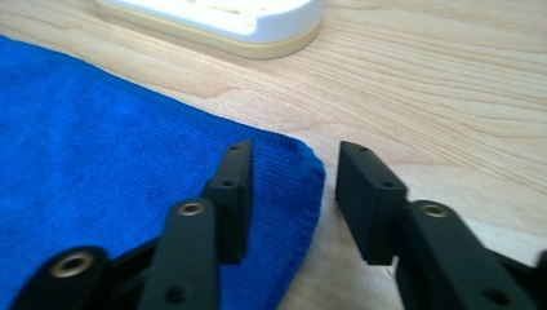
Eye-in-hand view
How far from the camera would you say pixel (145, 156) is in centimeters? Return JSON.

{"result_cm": 12.9}

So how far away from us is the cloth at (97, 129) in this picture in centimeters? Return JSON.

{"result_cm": 13.8}

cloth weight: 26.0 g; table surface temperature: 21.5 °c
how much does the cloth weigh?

the cloth weighs 26.0 g.

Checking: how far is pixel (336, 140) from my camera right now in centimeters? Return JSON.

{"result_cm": 12.7}

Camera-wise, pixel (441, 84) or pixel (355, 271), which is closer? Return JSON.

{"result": "pixel (355, 271)"}

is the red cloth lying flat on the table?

the cloth is blue, not red

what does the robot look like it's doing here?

probably grasping the corner of a cloth

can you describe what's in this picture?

a black two-finger gripper is over a light wood-grain surface at the corner of a blue cloth, with part of a white and cream object at the top.

